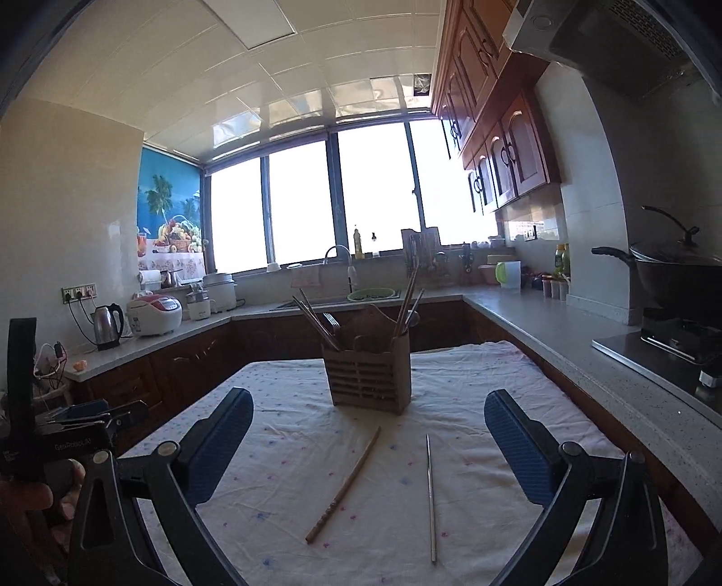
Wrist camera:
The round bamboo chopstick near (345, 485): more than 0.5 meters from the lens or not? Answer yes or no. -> no
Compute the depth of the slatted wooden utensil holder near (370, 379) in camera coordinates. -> about 0.47 meters
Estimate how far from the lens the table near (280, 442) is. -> about 0.40 meters
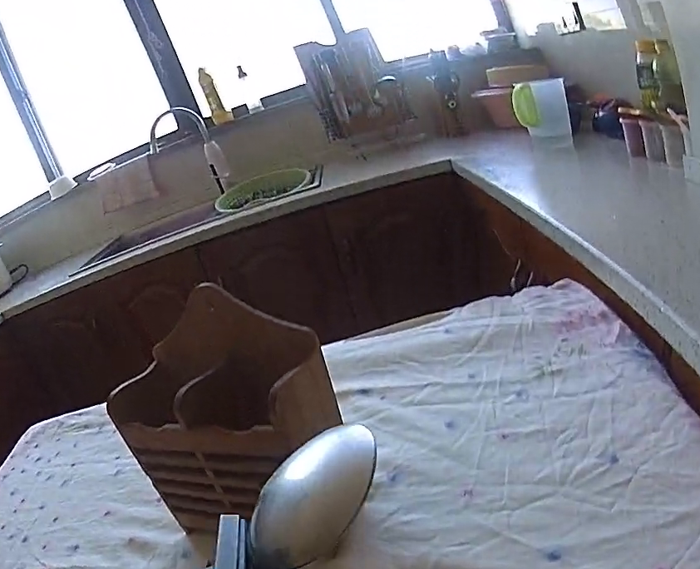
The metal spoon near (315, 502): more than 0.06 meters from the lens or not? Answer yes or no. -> yes
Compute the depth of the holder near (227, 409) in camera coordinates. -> about 0.33 meters
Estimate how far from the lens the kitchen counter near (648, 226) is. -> about 0.58 meters
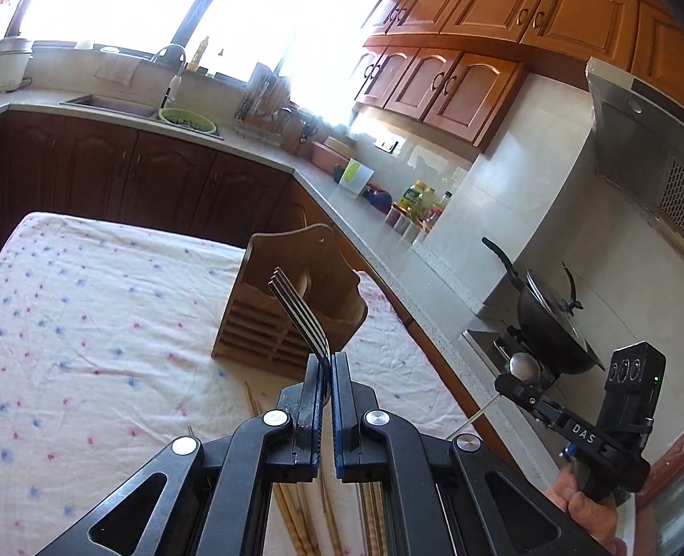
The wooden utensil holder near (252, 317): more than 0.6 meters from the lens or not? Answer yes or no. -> no
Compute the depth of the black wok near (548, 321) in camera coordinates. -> about 0.56 meters
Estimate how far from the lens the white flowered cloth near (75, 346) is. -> about 0.21 meters
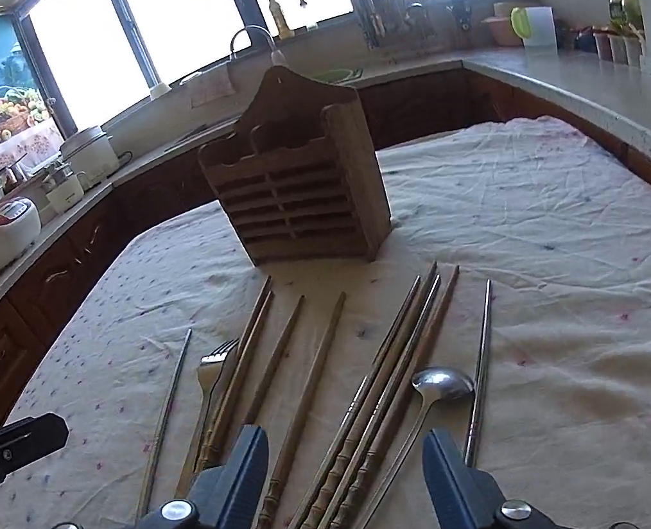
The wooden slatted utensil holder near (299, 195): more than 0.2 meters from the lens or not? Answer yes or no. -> yes
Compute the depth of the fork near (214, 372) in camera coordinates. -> about 0.28 meters
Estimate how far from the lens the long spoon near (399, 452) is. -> about 0.19 meters
